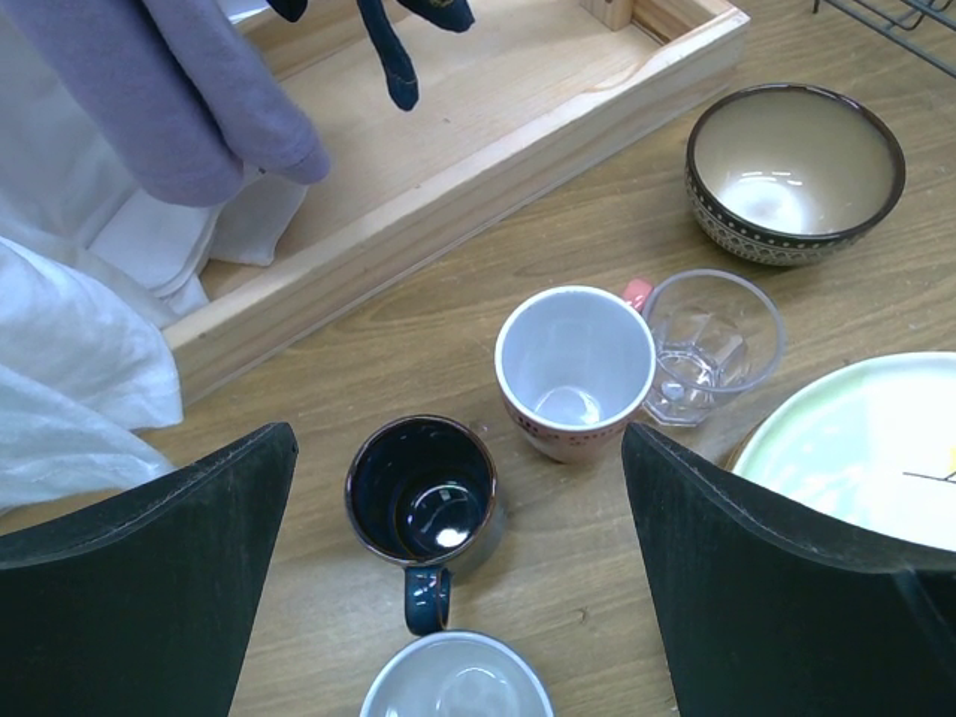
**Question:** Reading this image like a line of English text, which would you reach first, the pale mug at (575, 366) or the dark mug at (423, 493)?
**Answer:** the dark mug

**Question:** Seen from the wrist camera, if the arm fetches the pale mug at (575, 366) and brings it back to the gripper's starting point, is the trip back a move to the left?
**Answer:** yes

